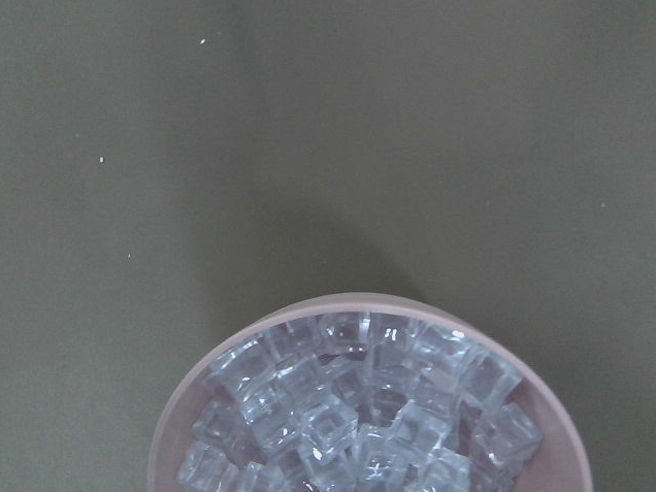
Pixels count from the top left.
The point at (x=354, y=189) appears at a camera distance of 28.0 centimetres.
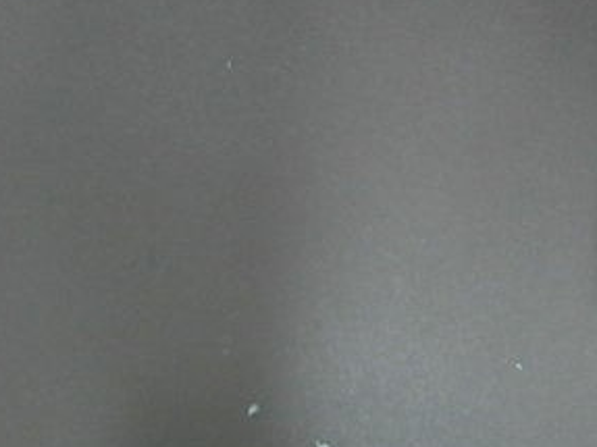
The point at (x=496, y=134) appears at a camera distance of 21.9 centimetres.
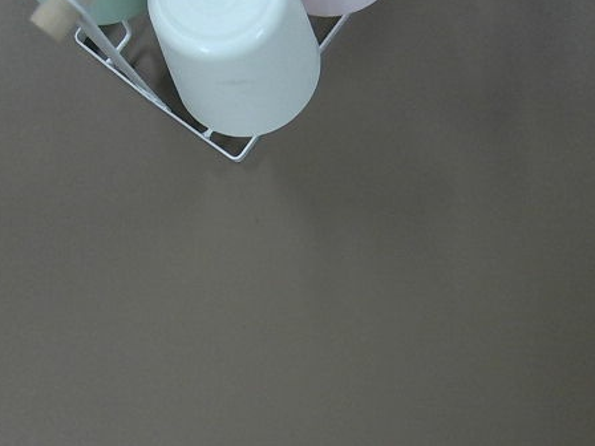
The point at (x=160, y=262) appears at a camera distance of 39.7 centimetres.
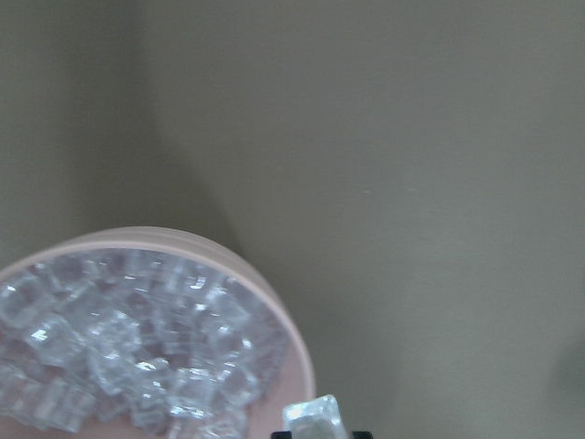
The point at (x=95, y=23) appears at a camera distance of 25.5 centimetres.
